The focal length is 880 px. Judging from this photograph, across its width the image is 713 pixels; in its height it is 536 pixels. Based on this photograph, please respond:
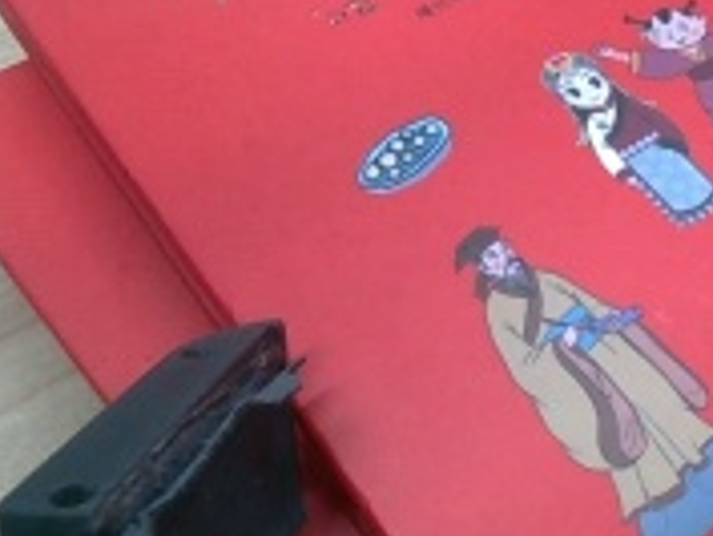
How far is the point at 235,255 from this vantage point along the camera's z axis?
0.333 ft

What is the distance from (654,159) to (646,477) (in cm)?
4.1

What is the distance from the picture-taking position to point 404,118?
0.110 metres

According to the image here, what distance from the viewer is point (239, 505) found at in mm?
79

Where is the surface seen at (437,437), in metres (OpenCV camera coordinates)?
(0.008, 0.017, 0.088)

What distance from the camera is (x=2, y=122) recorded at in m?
0.126

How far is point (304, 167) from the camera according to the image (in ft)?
0.352

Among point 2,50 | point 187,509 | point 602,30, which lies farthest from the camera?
point 2,50

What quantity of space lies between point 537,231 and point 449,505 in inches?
1.32

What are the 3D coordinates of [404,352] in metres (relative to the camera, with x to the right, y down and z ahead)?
(0.005, 0.009, 0.093)

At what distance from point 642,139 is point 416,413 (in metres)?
0.046

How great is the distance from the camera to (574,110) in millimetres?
109

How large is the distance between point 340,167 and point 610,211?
0.032m

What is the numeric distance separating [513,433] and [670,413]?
1.7 centimetres

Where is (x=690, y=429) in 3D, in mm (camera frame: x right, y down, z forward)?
(34, 17, 85)

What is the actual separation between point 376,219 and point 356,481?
0.031m

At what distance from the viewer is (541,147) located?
0.347 feet

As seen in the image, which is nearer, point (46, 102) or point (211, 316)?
point (211, 316)

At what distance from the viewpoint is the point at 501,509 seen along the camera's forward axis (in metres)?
0.083

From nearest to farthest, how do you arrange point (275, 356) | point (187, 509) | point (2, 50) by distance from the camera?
point (187, 509)
point (275, 356)
point (2, 50)

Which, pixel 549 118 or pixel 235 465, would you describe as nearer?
pixel 235 465

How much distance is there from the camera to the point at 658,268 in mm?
95

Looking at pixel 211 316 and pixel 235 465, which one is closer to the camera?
pixel 235 465
